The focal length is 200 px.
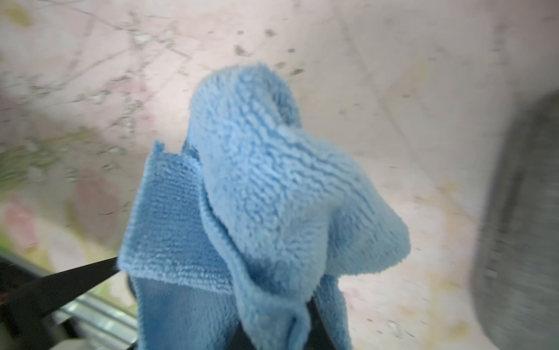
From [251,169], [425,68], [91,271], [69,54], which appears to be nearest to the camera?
[251,169]

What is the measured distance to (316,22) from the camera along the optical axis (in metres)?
0.132

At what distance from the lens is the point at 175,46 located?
0.504 ft

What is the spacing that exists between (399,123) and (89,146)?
0.277 meters

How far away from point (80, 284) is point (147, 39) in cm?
17.9

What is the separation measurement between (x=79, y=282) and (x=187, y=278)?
0.136 metres

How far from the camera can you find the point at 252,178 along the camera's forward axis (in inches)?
2.35

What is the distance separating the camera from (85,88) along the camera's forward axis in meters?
0.178

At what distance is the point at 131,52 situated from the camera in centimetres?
16.2

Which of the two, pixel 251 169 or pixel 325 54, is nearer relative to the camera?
pixel 251 169

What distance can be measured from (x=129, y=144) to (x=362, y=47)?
0.209m

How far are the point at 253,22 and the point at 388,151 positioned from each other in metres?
0.130

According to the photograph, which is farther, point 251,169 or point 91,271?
point 91,271

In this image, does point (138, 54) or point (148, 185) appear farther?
point (138, 54)

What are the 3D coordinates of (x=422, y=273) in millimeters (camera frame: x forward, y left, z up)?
(160, -119, -77)

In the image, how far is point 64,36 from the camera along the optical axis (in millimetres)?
170

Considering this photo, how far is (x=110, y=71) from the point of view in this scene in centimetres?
16.9

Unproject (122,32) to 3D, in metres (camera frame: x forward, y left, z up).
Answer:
(0.159, 0.126, 0.106)

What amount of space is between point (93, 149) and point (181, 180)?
185 millimetres

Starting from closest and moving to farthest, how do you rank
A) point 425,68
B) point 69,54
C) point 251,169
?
point 251,169
point 425,68
point 69,54

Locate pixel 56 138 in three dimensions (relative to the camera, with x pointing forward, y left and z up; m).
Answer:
(0.198, 0.223, 0.032)

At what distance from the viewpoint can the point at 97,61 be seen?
17.0 cm

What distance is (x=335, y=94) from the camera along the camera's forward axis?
0.461 feet
